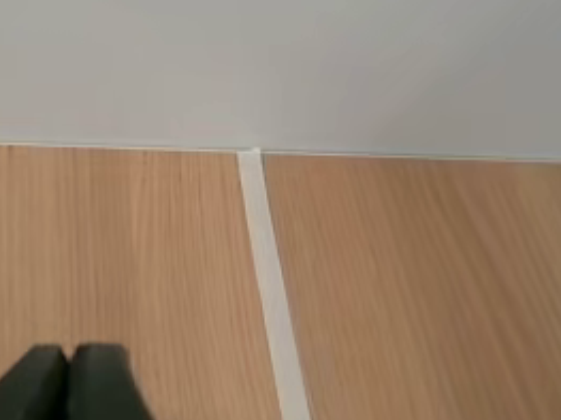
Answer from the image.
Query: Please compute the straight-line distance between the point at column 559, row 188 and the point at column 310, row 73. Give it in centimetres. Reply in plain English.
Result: Approximately 16.3 cm.
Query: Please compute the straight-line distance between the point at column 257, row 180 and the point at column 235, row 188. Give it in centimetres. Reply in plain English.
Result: Approximately 1.3 cm.
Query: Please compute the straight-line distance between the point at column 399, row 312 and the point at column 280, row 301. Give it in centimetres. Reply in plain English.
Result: Approximately 5.5 cm.
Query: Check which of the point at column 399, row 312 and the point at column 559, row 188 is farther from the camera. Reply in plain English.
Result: the point at column 559, row 188
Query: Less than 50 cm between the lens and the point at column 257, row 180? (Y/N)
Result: Y
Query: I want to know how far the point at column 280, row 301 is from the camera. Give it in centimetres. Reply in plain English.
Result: It's 37.1 cm away.
